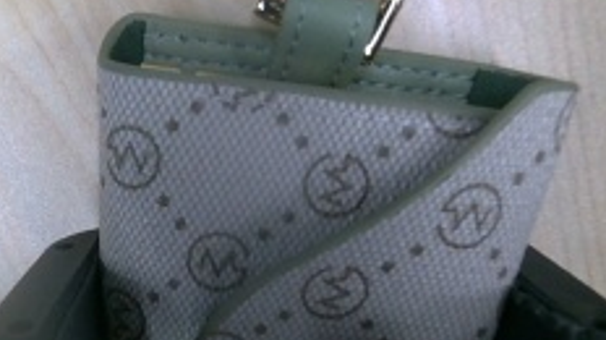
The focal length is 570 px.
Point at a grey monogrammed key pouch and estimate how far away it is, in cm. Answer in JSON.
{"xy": [319, 210], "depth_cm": 6.6}
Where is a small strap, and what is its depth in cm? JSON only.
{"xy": [327, 27], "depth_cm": 6.5}
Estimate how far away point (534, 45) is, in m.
0.087
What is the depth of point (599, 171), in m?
0.095
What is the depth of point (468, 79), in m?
0.075
